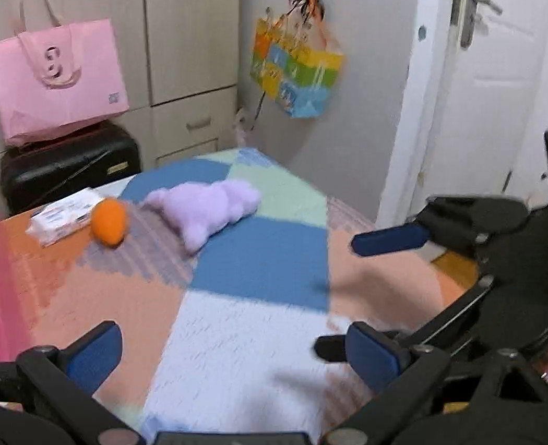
(1) Taking the spot at pixel 395,127 as the reference, how far behind it is the spot at pixel 369,204 in depth? Measure in millimeters. Answer in JSON.
Solution: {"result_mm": 162}
(2) Okay, the spot at pixel 527,77 versus the spot at pixel 288,227: which one's closer to the camera? Answer in JSON.
Solution: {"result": "spot at pixel 288,227"}
(3) Need depth of the spot at pixel 62,106 from the camera. Measure in millimeters. Answer in JSON.
Solution: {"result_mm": 795}
(4) What depth does the camera see the spot at pixel 479,10 at? Measure in millimeters. Answer in JSON.
Solution: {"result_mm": 820}
(5) Find the depth of the spot at pixel 430,53. Measure in millimeters. Answer in JSON.
Solution: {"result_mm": 833}
